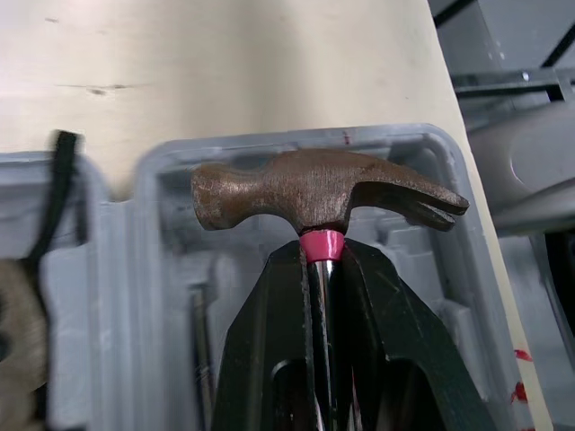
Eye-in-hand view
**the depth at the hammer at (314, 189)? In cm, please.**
approximately 9.6 cm

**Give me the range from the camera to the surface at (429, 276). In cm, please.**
approximately 13.2 cm

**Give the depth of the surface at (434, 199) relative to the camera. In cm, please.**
approximately 9.1 cm

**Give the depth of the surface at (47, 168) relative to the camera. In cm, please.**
approximately 11.8 cm

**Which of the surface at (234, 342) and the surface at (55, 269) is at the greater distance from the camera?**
the surface at (55, 269)

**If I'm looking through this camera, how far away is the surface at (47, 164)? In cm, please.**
approximately 11.8 cm

